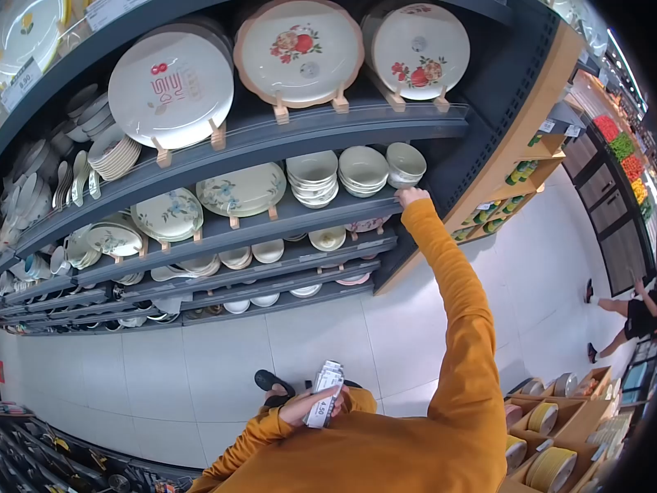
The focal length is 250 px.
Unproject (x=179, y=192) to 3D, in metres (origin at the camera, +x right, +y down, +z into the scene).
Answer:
(-0.356, -0.135, 0.521)

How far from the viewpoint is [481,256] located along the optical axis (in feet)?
5.805

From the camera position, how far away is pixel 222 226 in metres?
0.630

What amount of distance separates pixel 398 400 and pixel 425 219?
1.315 metres

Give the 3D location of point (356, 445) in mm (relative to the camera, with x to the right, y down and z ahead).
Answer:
(47, 253, 248)

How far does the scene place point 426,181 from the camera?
67.2 centimetres

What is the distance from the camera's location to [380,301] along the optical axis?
156.7 centimetres

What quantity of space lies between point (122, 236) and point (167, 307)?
2.077ft

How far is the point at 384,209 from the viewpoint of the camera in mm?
740

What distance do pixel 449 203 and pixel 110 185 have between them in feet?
2.489

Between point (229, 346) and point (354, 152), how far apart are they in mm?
1335

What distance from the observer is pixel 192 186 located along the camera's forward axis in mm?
500

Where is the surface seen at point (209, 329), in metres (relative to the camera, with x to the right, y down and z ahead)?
(-0.731, 0.524, 1.382)

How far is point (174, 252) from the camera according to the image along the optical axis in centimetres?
61.5

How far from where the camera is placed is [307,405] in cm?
38.9

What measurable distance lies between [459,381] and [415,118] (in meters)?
0.428

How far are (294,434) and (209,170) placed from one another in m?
0.496

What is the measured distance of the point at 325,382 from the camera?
1.355 feet
